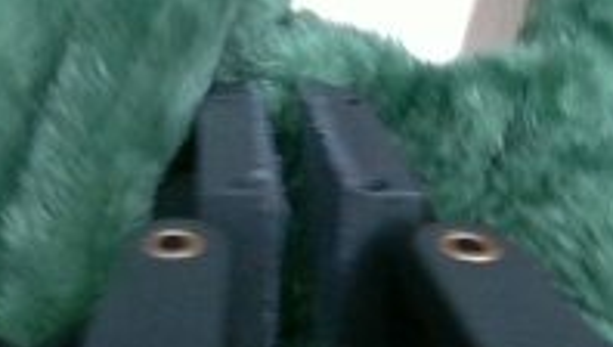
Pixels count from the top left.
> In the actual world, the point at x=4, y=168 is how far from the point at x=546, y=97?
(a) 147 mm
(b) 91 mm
(b) 91 mm
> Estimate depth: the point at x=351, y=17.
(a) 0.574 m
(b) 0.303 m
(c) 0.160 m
(c) 0.160 m
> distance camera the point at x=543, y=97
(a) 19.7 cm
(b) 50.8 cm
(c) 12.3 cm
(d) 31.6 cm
(c) 12.3 cm
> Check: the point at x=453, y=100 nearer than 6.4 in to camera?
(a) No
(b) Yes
(b) Yes
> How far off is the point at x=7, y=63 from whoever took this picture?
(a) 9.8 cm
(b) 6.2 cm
(a) 9.8 cm
